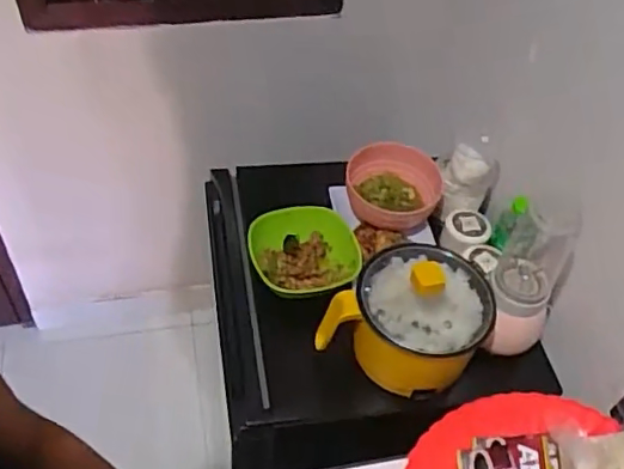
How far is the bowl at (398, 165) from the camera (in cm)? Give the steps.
Edge pixels: (345, 186), (442, 186)
Actual size ≈ 15.0 cm
Size in the image = 442 - 345 = 97 px
Focal length ≈ 670 px
Depth = focal length * actual size / size in the image = 670 * 15.0 / 97 = 103.6 cm
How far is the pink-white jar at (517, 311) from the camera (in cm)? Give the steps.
Edge pixels: (521, 258), (512, 355)
Actual size ≈ 12.9 cm
Size in the image = sqrt((521 - 512)^2 + (355 - 258)^2) = 97 px
Depth = focal length * actual size / size in the image = 670 * 12.9 / 97 = 89.1 cm
